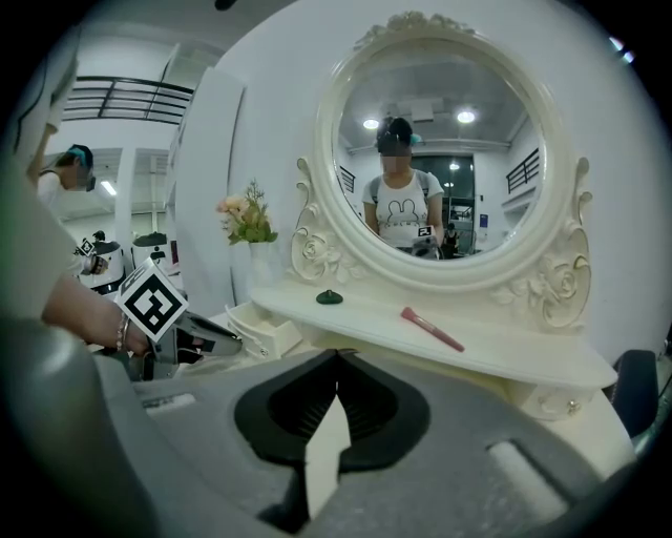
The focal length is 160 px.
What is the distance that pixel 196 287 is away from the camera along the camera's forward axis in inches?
23.70

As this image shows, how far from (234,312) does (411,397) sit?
37.6 cm

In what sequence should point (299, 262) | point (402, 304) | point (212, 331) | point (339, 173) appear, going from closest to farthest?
point (212, 331) → point (402, 304) → point (339, 173) → point (299, 262)

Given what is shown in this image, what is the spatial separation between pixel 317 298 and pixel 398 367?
247mm

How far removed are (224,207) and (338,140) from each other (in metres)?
0.32

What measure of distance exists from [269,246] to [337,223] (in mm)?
223

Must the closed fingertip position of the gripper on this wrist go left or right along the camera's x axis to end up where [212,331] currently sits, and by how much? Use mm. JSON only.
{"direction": "left", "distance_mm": 186}

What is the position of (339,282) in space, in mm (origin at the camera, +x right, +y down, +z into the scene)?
(4, 29, 359)

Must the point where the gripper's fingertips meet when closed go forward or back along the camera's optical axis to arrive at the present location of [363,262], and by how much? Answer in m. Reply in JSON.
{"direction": "forward", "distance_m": 0.202}

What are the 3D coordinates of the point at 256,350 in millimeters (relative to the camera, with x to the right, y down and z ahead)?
(-143, 143, 244)

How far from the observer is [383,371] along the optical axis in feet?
0.24

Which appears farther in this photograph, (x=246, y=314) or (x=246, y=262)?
(x=246, y=262)

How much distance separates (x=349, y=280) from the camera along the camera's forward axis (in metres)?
0.35

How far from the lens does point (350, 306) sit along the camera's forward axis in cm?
29.9

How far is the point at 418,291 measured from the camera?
0.877ft

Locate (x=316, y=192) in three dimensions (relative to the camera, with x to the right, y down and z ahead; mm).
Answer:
(-48, -173, 334)

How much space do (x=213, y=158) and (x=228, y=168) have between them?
91 millimetres

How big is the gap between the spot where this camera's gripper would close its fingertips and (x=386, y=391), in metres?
0.06

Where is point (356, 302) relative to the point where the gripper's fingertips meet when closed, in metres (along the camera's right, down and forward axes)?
(0.045, 0.013, 0.209)

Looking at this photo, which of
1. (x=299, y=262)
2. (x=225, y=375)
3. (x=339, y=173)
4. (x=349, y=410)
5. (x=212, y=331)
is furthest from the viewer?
(x=299, y=262)

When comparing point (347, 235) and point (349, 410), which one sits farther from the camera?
point (347, 235)

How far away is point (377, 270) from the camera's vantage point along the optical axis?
0.967ft

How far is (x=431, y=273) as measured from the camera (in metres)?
0.24

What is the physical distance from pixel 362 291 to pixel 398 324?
112 millimetres

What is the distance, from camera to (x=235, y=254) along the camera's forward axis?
70.0 centimetres

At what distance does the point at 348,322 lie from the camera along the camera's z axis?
0.800 feet

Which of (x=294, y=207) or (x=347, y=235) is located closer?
(x=347, y=235)
